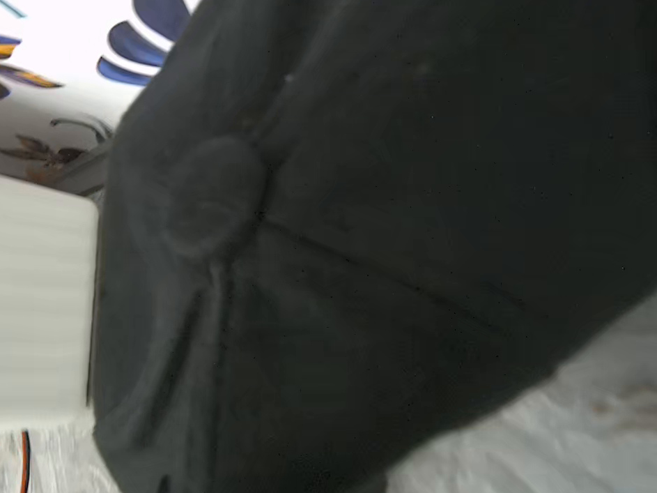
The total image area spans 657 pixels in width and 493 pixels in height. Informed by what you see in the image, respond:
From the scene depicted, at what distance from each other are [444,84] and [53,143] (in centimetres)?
45.2

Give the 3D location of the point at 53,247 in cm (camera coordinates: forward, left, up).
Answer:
(30.9, 20.3, -0.1)

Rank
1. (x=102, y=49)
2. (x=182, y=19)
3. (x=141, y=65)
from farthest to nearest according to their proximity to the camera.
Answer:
(x=141, y=65) > (x=102, y=49) > (x=182, y=19)

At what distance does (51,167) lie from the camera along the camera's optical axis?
482 mm

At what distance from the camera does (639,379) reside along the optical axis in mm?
130

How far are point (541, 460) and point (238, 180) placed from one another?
105 millimetres

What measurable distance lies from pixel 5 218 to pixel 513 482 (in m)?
0.312

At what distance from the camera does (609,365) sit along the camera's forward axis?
134mm

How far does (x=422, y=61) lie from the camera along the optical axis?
79mm

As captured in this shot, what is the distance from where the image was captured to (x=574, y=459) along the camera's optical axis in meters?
0.135

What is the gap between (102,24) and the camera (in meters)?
0.239

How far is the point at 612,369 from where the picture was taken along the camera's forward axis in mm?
133

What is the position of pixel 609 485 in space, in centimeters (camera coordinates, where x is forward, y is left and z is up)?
(13.1, -6.0, -5.0)

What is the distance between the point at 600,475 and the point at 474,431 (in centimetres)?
2.8

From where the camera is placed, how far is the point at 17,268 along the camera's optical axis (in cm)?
28.5

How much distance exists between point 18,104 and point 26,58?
8.7 centimetres

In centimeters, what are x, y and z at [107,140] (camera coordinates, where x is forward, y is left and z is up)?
(41.3, 21.2, 9.7)

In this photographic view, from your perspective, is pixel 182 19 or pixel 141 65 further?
pixel 141 65

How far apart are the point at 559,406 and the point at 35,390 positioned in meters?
0.304

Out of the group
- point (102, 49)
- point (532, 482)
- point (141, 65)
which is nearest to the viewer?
point (532, 482)

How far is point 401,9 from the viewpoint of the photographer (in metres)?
0.081

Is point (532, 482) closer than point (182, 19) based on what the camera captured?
Yes
